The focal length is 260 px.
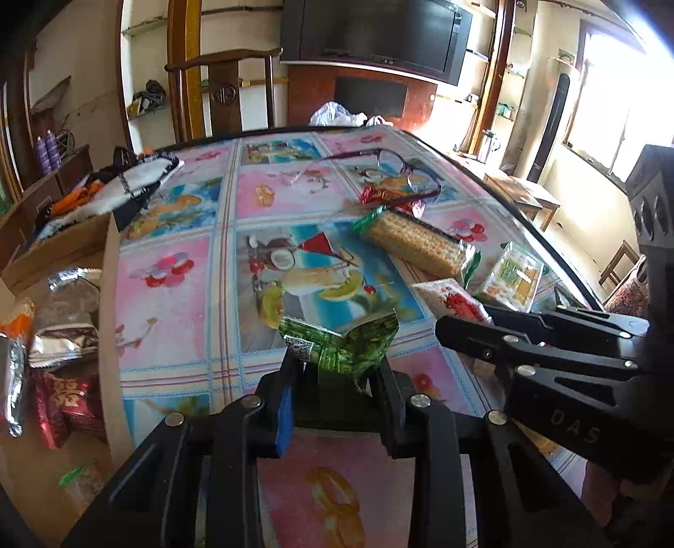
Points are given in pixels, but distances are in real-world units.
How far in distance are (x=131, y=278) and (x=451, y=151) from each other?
7.620 ft

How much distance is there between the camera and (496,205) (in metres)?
0.293

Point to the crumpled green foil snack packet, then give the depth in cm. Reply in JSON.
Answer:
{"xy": [341, 342], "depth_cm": 10.6}

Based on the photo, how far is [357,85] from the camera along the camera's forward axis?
1256mm

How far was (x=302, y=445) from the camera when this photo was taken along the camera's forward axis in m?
0.115

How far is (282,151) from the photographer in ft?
1.264

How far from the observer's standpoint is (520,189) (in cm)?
121.9

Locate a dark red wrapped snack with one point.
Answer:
(63, 401)

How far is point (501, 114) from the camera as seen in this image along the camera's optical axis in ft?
5.233

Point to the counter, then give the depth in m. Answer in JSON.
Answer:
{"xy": [177, 304], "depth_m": 0.166}

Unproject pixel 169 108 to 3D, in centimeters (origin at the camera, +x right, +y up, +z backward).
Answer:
(-86.5, 91.3, -91.2)

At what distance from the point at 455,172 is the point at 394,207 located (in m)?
0.192

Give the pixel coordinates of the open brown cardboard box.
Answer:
[63,253]

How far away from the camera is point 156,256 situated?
0.647ft

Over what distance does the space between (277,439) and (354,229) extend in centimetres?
18.9

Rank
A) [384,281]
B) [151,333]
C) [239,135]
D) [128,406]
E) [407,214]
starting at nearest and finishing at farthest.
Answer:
[128,406] → [151,333] → [384,281] → [407,214] → [239,135]

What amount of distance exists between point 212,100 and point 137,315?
3.231ft

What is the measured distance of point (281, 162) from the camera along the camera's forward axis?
35.0 cm

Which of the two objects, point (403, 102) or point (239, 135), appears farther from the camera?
point (403, 102)

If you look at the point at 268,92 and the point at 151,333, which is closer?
the point at 151,333

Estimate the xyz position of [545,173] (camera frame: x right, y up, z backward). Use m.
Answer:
(2.158, 1.136, -1.815)
